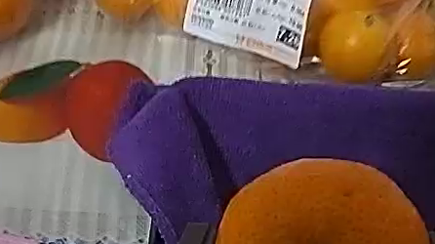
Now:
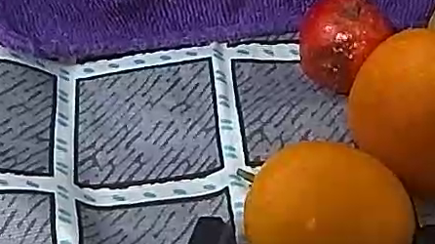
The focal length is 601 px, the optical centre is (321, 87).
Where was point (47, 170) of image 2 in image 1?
out of view
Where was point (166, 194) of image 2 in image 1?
out of view
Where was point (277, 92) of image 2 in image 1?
out of view
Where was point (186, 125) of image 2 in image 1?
out of view
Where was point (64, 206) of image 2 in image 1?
out of view
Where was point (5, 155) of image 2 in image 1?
out of view
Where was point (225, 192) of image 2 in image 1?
out of view
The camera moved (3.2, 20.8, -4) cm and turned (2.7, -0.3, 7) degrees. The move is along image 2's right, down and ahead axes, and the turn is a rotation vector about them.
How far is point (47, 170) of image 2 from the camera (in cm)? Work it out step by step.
Same point in image 1: out of view, so can't triangulate
Depth by eye ≈ 12.6 cm
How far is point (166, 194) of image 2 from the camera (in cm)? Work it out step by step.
Same point in image 1: out of view, so can't triangulate
Depth by eye ≈ 12.9 cm
